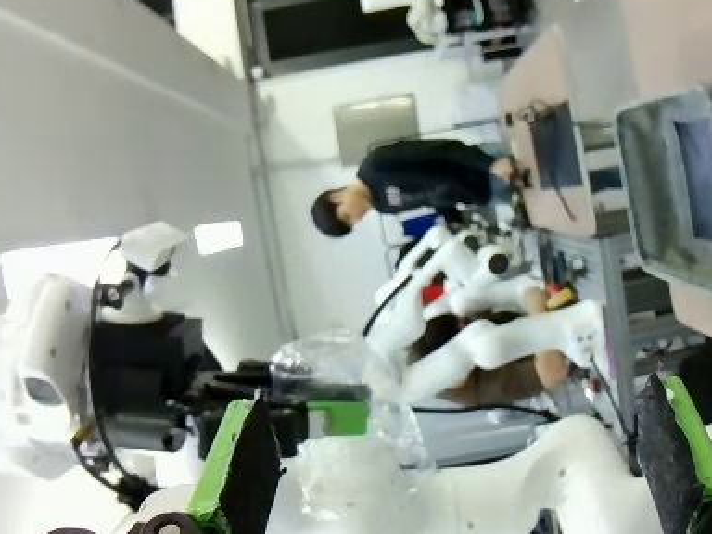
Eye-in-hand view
Operator: How far does point 95,208 lie from the point of view of this shot in m? Leave out the unit.
Robot: 2.98
Operator: What distance separates point 117,36 from the camera in m? Leave out the unit.
Robot: 3.38
Operator: Say whether point 180,0 is located less than 8 m from the camera that shot this. (Y/N)
Robot: Y
Operator: Is distance camera to point 290,186 smaller than 10 m? (Y/N)
Robot: Y
Operator: Which sits closer to the camera, point 453,58 or point 108,193, in this frame?
Robot: point 108,193
Operator: For the log: distance between point 117,36 and point 95,208 in m? Leave out the unit.
Robot: 1.05
